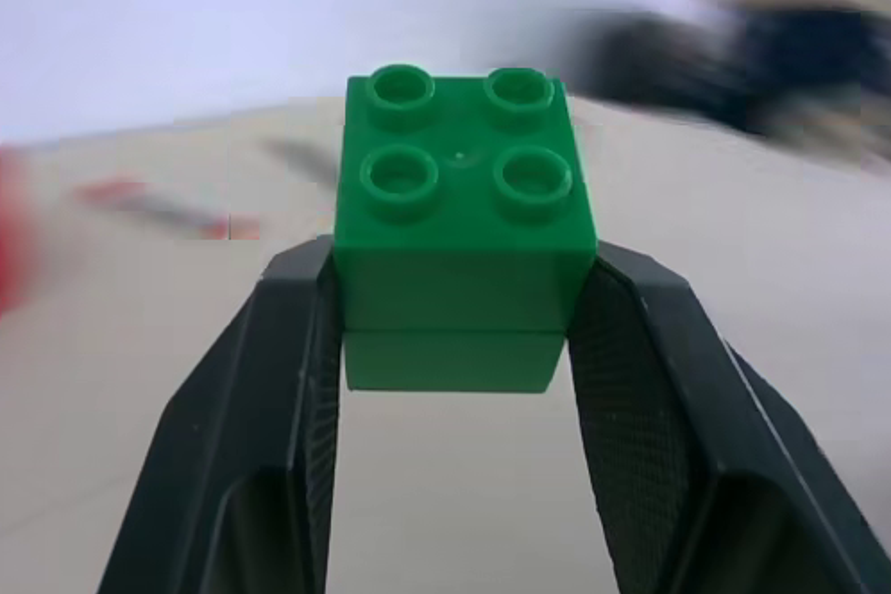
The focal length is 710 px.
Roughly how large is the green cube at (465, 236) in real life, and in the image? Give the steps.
Real span ≈ 4.7 cm
Endpoints: (463, 390), (468, 77)
Span in pixels = √((468 - 463)² + (390 - 77)²) = 313 px
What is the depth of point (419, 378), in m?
0.107
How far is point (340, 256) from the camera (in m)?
0.086
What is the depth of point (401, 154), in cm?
9.0
